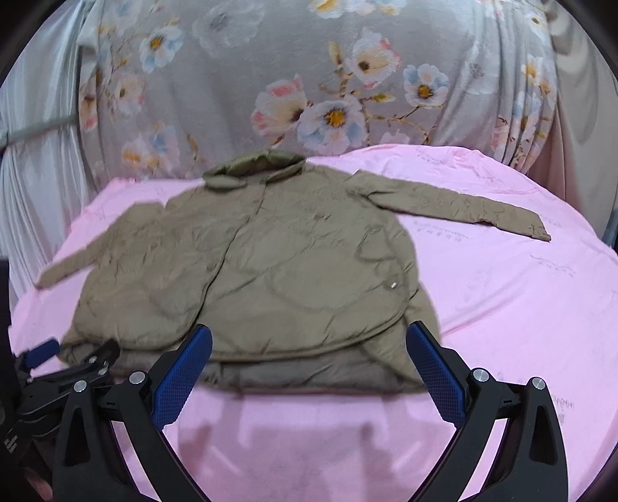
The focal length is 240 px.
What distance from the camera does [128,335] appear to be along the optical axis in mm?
200

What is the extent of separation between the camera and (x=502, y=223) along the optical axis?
324mm

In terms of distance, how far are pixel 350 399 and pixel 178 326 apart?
17.8cm

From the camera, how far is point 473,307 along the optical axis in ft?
0.61

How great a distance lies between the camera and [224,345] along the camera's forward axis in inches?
7.31

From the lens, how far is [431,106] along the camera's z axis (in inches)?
22.95

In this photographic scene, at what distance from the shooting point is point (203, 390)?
172 millimetres

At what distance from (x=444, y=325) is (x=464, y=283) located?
0.202 feet

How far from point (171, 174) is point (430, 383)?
921 millimetres

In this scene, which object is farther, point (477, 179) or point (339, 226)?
point (477, 179)

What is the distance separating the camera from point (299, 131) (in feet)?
2.19

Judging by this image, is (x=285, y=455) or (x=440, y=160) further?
(x=440, y=160)

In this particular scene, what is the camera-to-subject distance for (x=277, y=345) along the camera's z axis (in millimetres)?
180

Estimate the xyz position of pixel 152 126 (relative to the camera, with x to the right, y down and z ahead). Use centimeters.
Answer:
(-53.5, -45.0, 58.7)

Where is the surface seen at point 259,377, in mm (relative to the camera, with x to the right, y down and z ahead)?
(-40, 93, 169)

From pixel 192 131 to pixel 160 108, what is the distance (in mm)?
156

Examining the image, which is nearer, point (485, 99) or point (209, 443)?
point (209, 443)

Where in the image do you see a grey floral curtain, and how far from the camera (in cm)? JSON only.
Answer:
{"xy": [328, 77], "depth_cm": 54.6}
